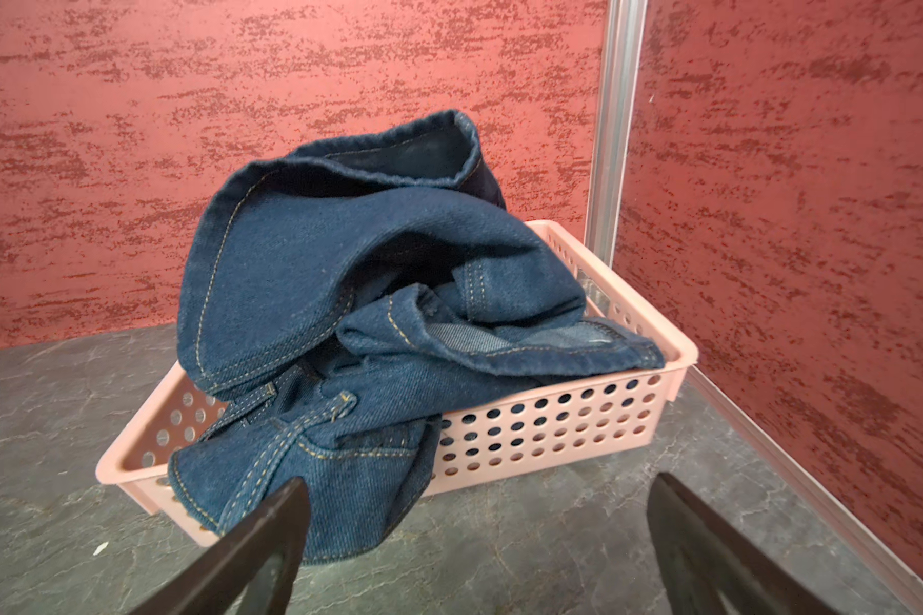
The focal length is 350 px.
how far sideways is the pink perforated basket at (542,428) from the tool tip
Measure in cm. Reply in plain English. 4.6 centimetres right to line up with the pink perforated basket.
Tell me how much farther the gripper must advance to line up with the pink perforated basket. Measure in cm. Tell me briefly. Roughly 9.8 centimetres ahead of the tips.
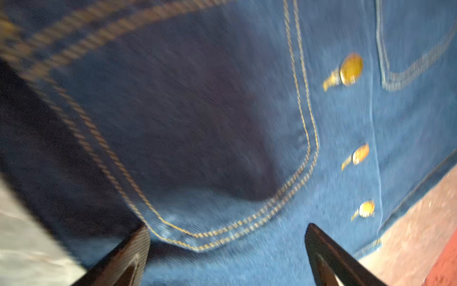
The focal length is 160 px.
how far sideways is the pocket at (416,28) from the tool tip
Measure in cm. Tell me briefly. 14.6 centimetres right to line up with the pocket at (416,28).
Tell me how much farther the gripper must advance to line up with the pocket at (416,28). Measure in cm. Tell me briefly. Roughly 8.2 centimetres ahead of the tips.
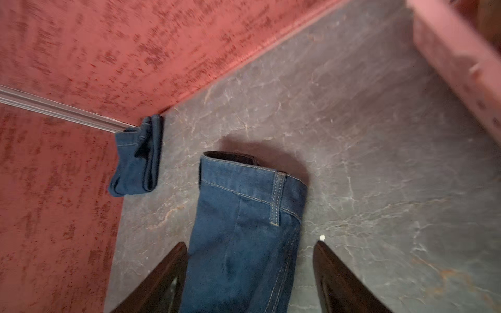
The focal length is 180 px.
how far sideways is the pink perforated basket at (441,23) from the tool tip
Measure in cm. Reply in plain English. 12.0 centimetres right to line up with the pink perforated basket.
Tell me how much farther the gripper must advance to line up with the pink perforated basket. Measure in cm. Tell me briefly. Roughly 6.6 centimetres ahead of the tips.
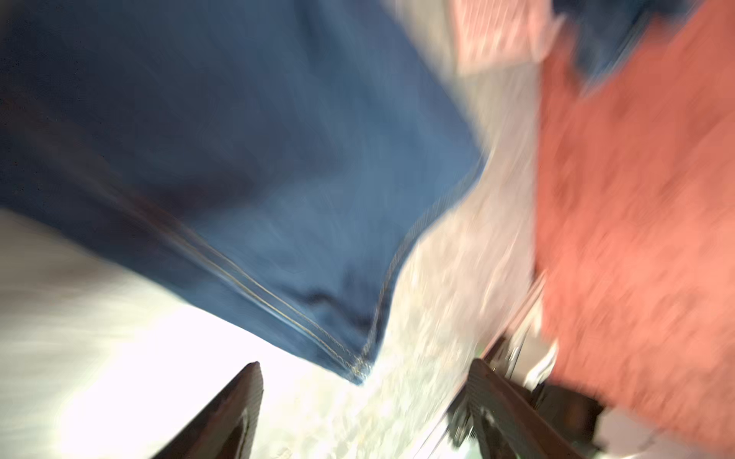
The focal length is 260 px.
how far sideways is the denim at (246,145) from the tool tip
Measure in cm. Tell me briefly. 6.4 centimetres left to line up with the denim at (246,145).
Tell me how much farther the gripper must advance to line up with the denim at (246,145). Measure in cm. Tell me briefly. Roughly 8.7 centimetres ahead of the tips.
